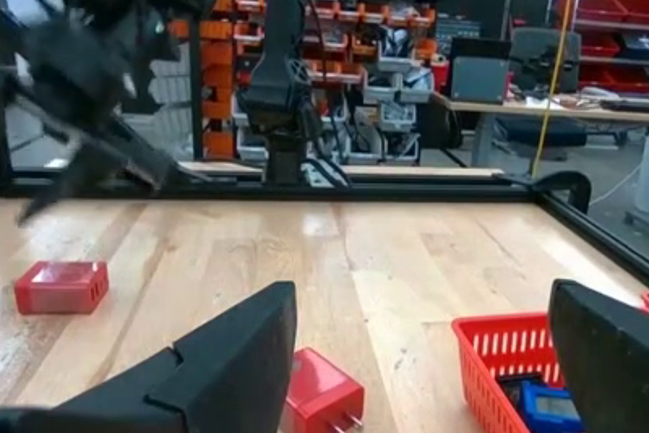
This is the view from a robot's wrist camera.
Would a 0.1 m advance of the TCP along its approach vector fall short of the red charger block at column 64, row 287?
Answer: yes
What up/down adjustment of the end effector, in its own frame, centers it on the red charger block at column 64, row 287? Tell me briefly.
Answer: Move the gripper 0.149 m down.
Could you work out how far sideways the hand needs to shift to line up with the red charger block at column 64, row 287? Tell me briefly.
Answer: I'd say 0.258 m to the left.
